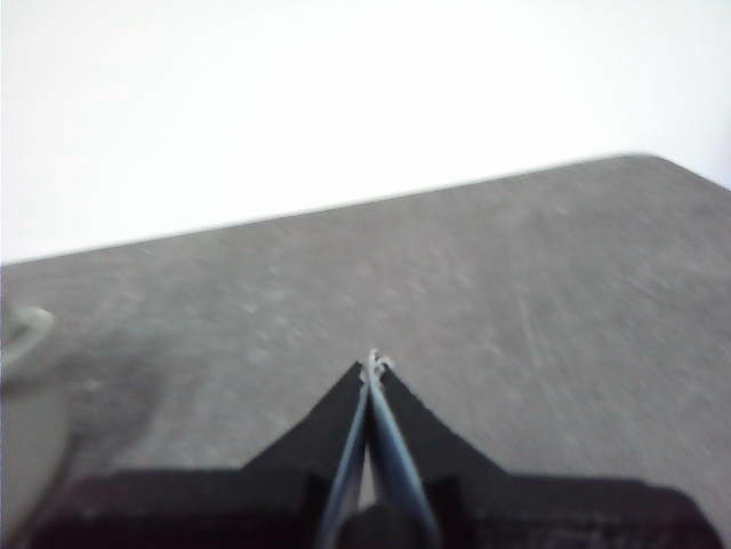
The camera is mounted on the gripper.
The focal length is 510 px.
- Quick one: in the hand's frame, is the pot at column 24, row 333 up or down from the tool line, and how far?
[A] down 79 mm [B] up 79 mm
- A
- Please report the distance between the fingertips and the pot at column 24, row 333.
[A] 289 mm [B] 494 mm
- A
